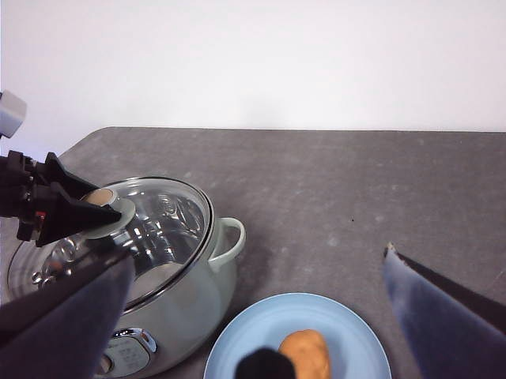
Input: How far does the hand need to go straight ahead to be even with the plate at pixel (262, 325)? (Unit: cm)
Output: About 24.2 cm
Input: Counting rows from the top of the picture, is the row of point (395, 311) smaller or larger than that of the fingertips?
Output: Larger
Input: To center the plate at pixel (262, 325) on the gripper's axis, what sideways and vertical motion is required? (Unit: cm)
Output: Right by 0.5 cm, down by 25.3 cm
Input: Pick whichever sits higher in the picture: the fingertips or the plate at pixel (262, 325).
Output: The fingertips
